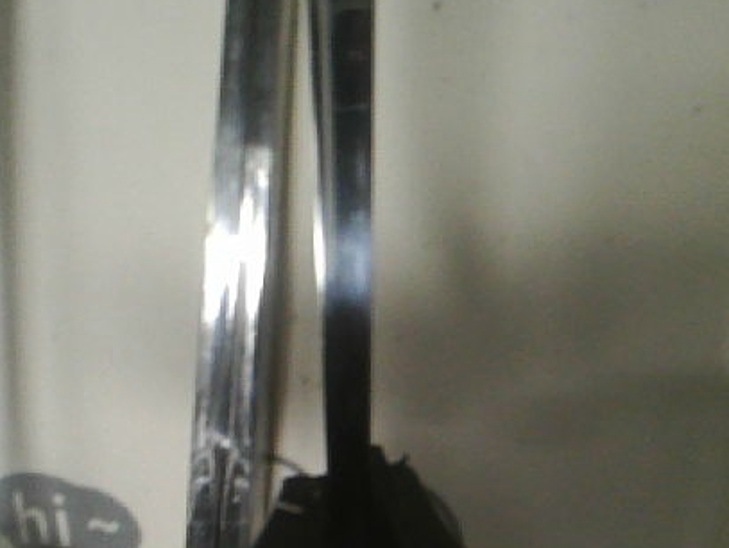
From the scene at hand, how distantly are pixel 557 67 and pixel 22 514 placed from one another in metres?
0.121

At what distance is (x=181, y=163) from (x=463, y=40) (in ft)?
0.154

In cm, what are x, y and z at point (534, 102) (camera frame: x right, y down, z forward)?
(2.3, -2.3, 12.2)

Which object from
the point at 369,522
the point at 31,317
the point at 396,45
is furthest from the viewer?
the point at 31,317

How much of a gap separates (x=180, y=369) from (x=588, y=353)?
2.59 inches

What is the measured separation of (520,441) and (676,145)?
4.8cm

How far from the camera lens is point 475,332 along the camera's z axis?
0.131 meters

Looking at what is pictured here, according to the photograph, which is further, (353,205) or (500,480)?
(500,480)

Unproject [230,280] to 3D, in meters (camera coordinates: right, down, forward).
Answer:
(-0.021, 0.001, 0.139)

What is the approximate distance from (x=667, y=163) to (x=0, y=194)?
10.5cm

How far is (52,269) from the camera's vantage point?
0.148 metres

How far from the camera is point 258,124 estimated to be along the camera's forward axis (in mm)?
133

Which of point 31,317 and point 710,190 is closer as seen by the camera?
point 710,190

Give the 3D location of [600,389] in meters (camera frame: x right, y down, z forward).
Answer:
(0.034, 0.017, 0.128)

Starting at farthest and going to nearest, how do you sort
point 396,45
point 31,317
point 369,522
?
point 31,317 > point 396,45 > point 369,522

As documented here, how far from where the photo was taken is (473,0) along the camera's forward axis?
0.122 meters

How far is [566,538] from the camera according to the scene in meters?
0.135

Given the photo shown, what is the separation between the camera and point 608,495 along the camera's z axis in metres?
0.132

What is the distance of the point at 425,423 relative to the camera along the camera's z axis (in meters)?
0.137

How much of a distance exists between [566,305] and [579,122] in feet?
0.084

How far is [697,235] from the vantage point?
0.395 ft

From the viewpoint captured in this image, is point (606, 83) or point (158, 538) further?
point (158, 538)

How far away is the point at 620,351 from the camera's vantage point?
4.98 inches
